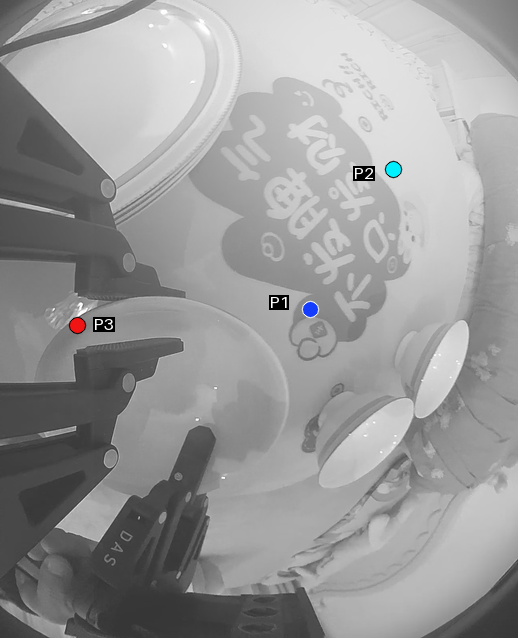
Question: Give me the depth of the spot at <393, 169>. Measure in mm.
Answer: I'd say 219 millimeters.

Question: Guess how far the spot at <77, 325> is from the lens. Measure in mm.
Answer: Approximately 92 millimeters.

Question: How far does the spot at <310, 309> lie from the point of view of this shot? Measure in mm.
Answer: I'd say 242 millimeters.

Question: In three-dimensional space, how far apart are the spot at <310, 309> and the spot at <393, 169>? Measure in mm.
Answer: Around 196 millimeters.

